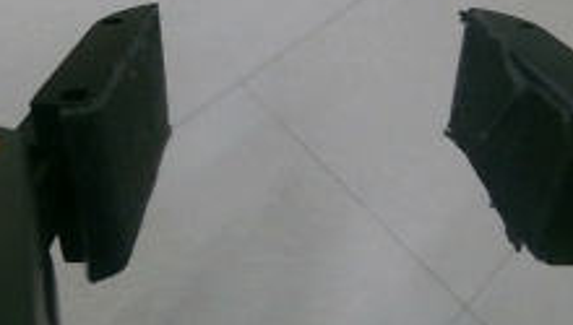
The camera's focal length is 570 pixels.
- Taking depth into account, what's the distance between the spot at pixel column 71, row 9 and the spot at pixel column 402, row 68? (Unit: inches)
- Around 4.4 in.
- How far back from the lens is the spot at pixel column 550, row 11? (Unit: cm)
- Around 21.1 cm.
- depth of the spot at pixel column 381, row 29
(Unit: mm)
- Around 196 mm.
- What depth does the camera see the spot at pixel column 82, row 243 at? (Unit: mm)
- Around 87 mm.
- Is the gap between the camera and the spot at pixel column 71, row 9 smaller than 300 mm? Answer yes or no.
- Yes.
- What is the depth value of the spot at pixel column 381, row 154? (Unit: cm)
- Around 17.5 cm.
